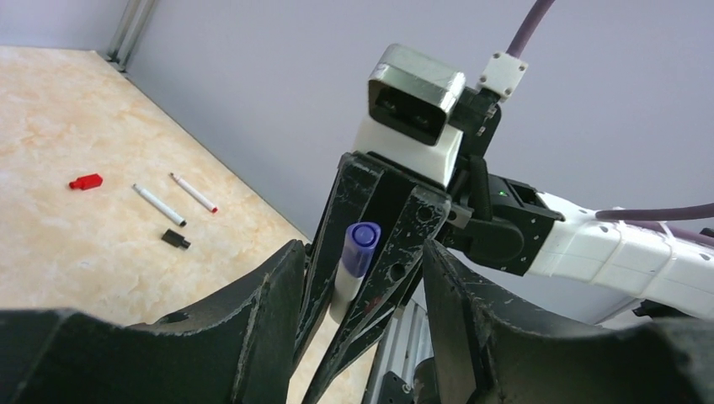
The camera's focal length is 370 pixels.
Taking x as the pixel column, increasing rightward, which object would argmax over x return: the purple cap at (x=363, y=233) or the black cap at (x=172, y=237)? the purple cap
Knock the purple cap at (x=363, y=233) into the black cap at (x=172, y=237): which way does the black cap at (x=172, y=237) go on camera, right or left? left
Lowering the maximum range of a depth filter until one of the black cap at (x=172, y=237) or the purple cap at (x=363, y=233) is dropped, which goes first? the black cap
